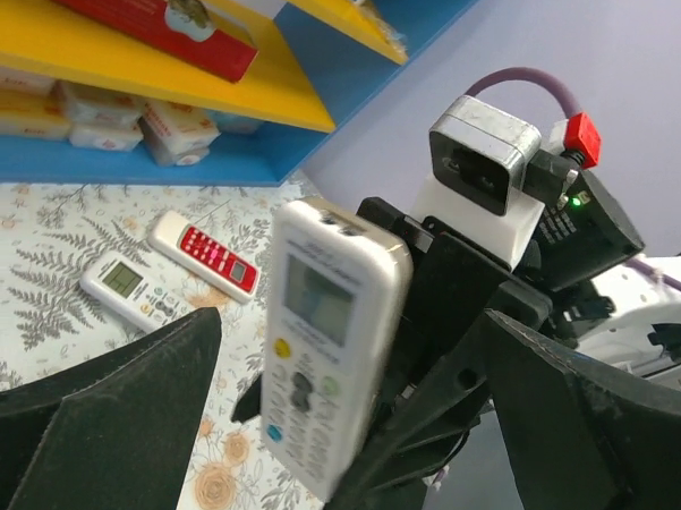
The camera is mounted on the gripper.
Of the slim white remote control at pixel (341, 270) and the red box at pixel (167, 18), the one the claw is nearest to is the slim white remote control.
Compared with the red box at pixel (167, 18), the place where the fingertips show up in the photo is lower.
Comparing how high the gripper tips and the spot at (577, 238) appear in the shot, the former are lower.
